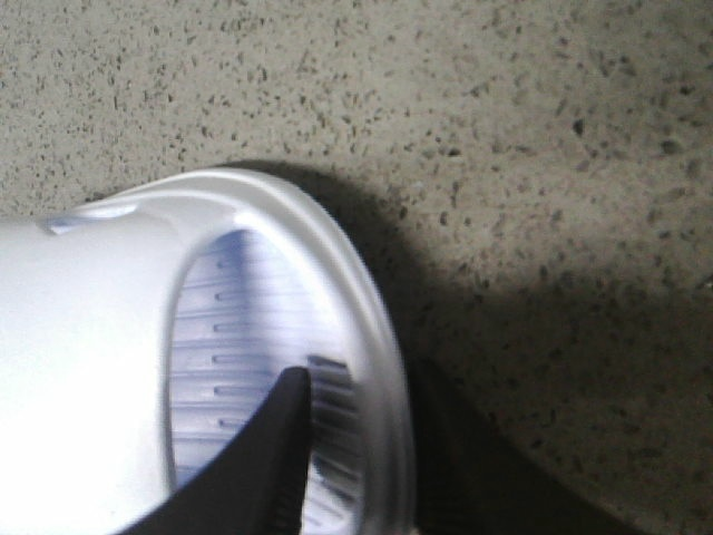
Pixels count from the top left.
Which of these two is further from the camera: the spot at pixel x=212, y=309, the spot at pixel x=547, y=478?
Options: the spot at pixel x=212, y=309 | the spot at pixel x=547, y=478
the spot at pixel x=212, y=309

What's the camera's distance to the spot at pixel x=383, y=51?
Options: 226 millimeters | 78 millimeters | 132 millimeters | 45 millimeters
132 millimeters

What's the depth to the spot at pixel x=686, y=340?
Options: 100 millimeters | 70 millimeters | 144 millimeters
100 millimeters

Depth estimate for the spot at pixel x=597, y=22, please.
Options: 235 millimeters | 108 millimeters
108 millimeters

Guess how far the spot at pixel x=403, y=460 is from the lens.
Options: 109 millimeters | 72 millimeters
109 millimeters

